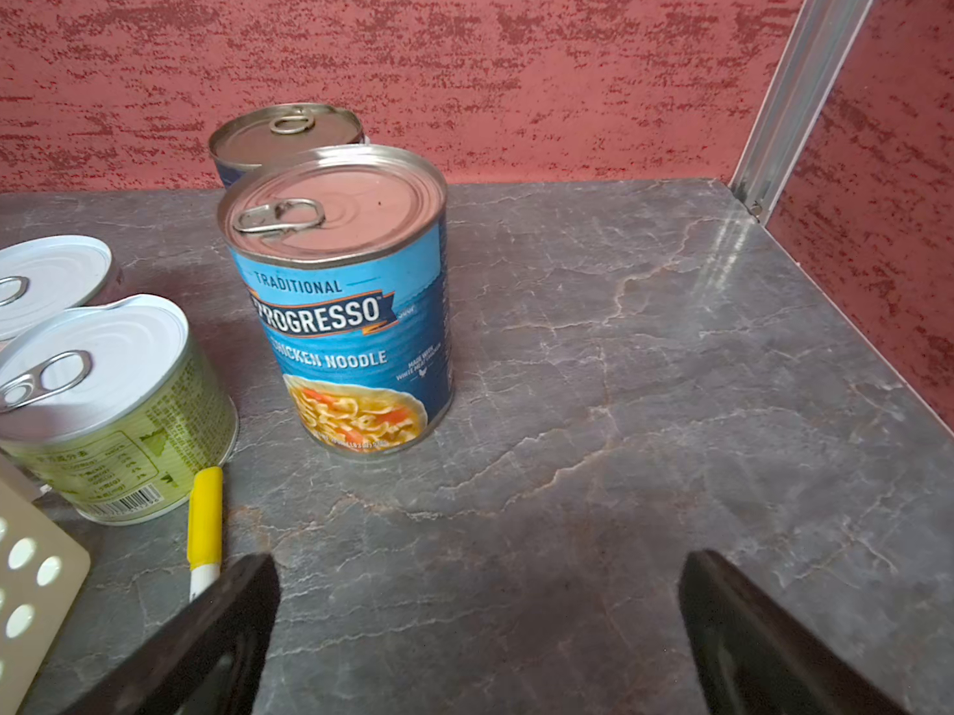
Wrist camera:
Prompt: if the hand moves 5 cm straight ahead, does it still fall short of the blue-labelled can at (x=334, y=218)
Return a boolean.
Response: true

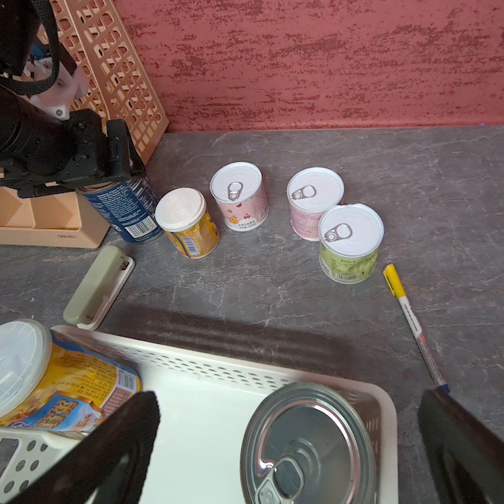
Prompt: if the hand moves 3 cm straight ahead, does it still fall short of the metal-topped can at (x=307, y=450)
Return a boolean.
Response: true

